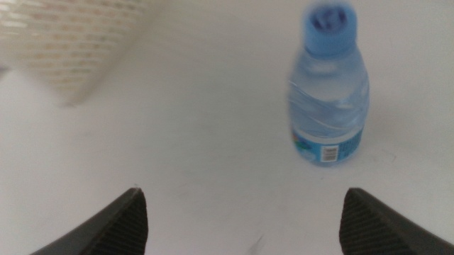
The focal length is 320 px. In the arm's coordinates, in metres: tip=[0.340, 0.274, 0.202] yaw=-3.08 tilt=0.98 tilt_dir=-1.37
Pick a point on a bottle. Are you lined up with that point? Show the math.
Bottle: pixel (328, 92)
Spot straight below the gripper: below the picture
Offset right in the picture ≈ 0.052 m
Offset up in the picture ≈ 0.107 m
Picture right, in the arm's axes = (cos(yaw), sin(yaw)) = (cos(-3.08), sin(-3.08)) = (-0.998, -0.062)
Picture up, in the arm's axes = (-sin(yaw), cos(yaw)) = (0.062, -0.998)
Move = offset right * picture right + offset up * picture up = 0.052 * (-0.998, -0.062) + 0.107 * (0.062, -0.998) = (-0.045, -0.110) m
Goal = tip + move = (0.340, 0.274) + (-0.045, -0.110) = (0.295, 0.164) m
Length of the move = sqrt((-0.045)^2 + (-0.110)^2) = 0.119 m
Lined up (within 0.02 m)? 0.119 >= 0.02, so no
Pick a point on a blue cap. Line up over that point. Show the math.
Blue cap: pixel (330, 18)
Spot straight below the gripper: below the picture
Offset right in the picture ≈ 0.054 m
Offset up in the picture ≈ 0.121 m
Picture right, in the arm's axes = (cos(yaw), sin(yaw)) = (cos(-3.08), sin(-3.08)) = (-0.998, -0.062)
Picture up, in the arm's axes = (-sin(yaw), cos(yaw)) = (0.062, -0.998)
Move = offset right * picture right + offset up * picture up = 0.054 * (-0.998, -0.062) + 0.121 * (0.062, -0.998) = (-0.046, -0.124) m
Goal = tip + move = (0.340, 0.274) + (-0.046, -0.124) = (0.294, 0.150) m
Length of the move = sqrt((-0.046)^2 + (-0.124)^2) = 0.132 m
Lined up before the move (within 0.02 m)? 0.132 >= 0.02, so no
